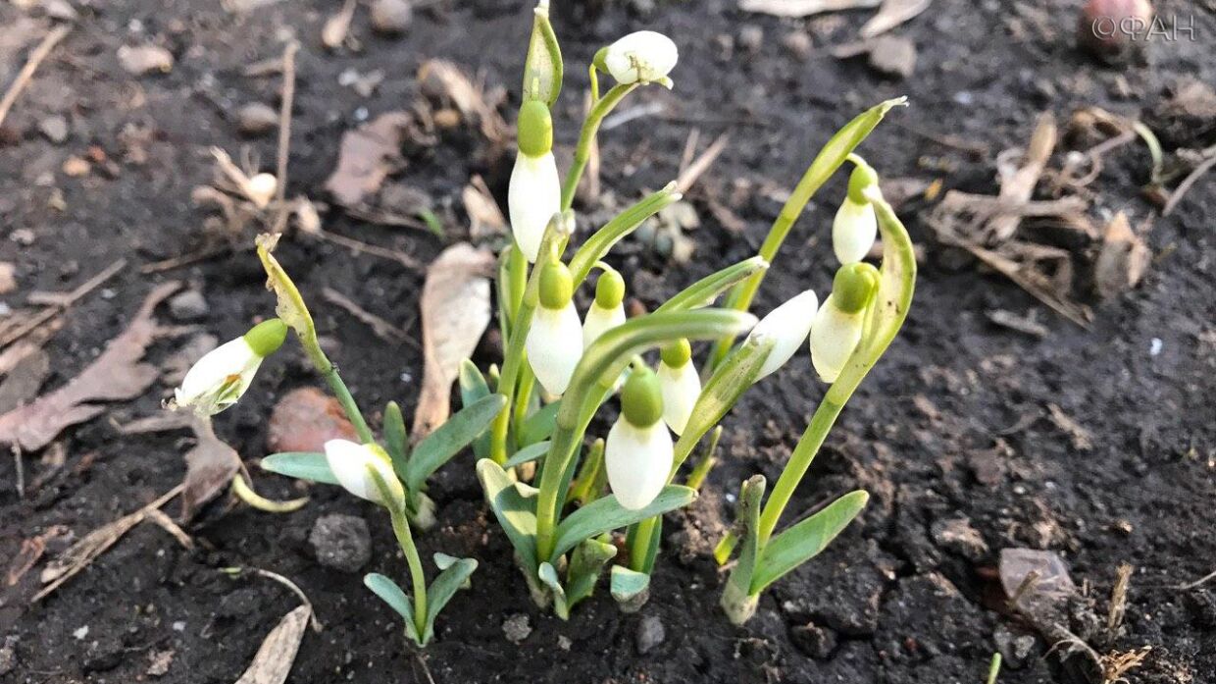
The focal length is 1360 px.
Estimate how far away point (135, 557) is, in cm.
22.2
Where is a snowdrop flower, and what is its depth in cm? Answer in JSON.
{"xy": [638, 444], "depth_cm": 16.0}
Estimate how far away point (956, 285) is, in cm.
27.1
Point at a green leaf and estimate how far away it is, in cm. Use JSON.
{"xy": [614, 516], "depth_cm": 18.6}
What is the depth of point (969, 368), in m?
0.256
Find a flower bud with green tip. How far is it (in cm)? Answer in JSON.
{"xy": [533, 179], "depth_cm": 17.6}
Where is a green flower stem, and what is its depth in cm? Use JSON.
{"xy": [414, 567], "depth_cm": 19.2}
